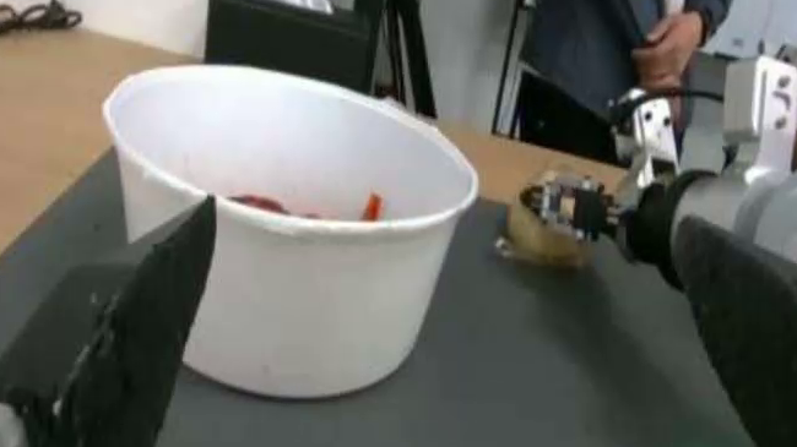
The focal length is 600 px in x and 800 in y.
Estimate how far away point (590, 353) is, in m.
0.451
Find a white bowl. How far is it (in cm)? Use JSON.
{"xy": [314, 305], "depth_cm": 30.4}
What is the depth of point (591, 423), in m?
0.384
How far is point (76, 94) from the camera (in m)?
0.632
